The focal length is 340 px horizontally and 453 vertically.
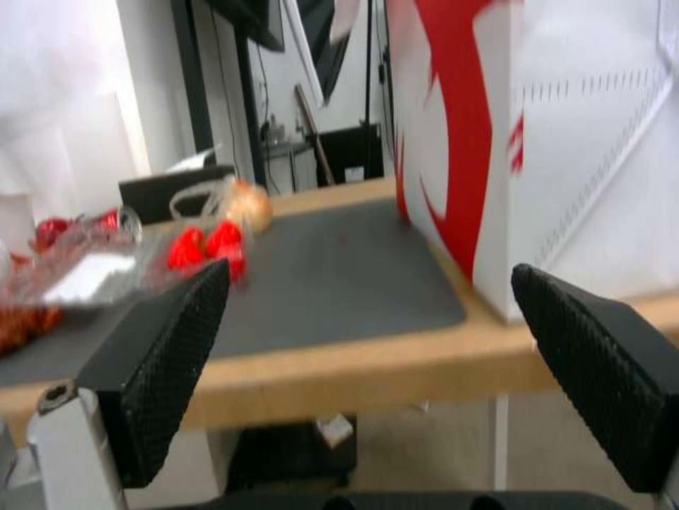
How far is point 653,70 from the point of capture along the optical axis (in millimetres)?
166

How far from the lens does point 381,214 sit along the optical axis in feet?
1.609

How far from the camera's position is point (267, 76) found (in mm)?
2593

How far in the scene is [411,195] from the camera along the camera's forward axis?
1.122ft

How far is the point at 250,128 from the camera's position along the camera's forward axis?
4.711 feet

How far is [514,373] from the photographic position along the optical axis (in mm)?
172

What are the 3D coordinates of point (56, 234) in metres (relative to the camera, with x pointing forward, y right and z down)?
(0.532, -0.446, -0.026)

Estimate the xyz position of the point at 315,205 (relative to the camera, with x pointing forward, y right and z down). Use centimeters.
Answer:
(64.4, -4.6, -7.1)

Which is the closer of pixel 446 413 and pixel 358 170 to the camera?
pixel 446 413

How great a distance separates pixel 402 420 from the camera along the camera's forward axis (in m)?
1.334

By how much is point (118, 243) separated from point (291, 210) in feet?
0.974

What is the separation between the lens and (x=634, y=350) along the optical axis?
7.6cm

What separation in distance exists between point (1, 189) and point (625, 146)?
127.3 cm

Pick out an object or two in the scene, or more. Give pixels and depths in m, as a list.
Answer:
- takeout bag (495,141): 0.176 m

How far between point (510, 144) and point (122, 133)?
2.899ft

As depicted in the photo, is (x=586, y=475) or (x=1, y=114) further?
(x=586, y=475)

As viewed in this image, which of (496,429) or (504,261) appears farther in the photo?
(496,429)

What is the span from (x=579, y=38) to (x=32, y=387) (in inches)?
14.06
